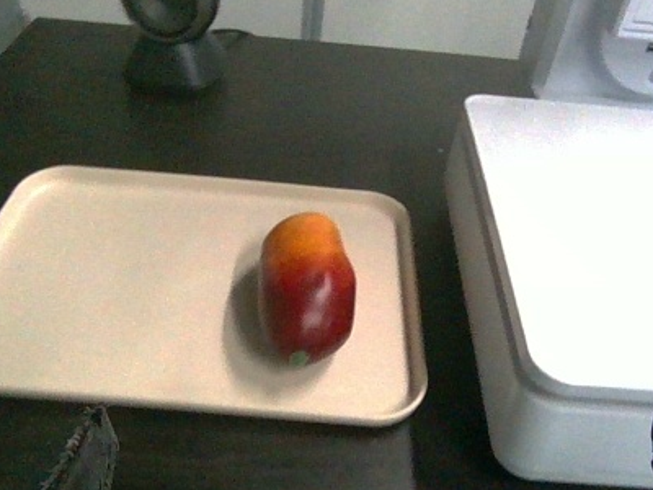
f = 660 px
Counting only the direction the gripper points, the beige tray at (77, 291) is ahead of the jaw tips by 29.7 centimetres.
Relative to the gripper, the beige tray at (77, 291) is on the left.
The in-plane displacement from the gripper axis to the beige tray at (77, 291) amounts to 16.9 centimetres to the left and 15.1 centimetres down.
